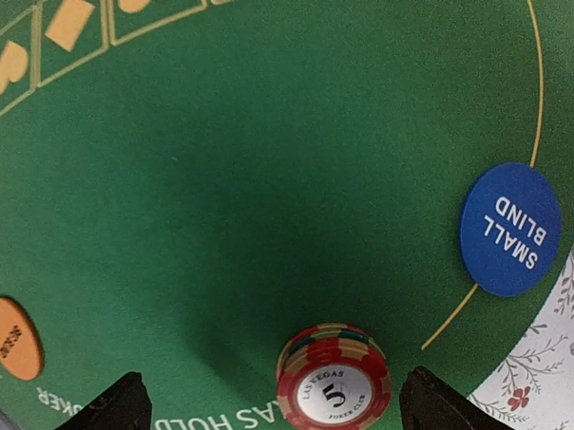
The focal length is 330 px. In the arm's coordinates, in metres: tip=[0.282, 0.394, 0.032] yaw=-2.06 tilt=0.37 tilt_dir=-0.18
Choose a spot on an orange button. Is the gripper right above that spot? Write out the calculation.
Orange button: pixel (13, 337)
Going straight down, the gripper lands at: (278, 380)
Gap right in the image ≈ -0.142 m
Gap up in the image ≈ -0.008 m (measured parallel to the ground, though from here the point appears above the landing spot)
Image right, in the arm's axes = (cos(yaw), sin(yaw)) = (cos(-2.06), sin(-2.06)) = (-0.470, -0.883)
Image up, in the arm's axes = (-sin(yaw), cos(yaw)) = (0.883, -0.470)
Move = gap right × image right + gap up × image up = -0.142 × (-0.470, -0.883) + (-0.008) × (0.883, -0.470) = (0.060, 0.129) m
New position = tip + move = (0.282, 0.394) + (0.060, 0.129) = (0.342, 0.523) m
Distance to move = √(0.060² + 0.129²) = 0.142 m
Lined up (within 0.02 m)? 0.142 ≥ 0.02, so no
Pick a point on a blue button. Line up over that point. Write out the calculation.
Blue button: pixel (511, 214)
Going straight down, the gripper lands at: (278, 380)
Gap right in the image ≈ 0.083 m
Gap up in the image ≈ 0.054 m
Image right, in the arm's axes = (cos(yaw), sin(yaw)) = (cos(-2.06), sin(-2.06)) = (-0.470, -0.883)
Image up, in the arm's axes = (-sin(yaw), cos(yaw)) = (0.883, -0.470)
Move = gap right × image right + gap up × image up = 0.083 × (-0.470, -0.883) + 0.054 × (0.883, -0.470) = (0.009, -0.099) m
New position = tip + move = (0.282, 0.394) + (0.009, -0.099) = (0.291, 0.295) m
Distance to move = √(0.009² + (-0.099)²) = 0.099 m
Lined up to begin with (within 0.02 m)? 0.099 ≥ 0.02, so no
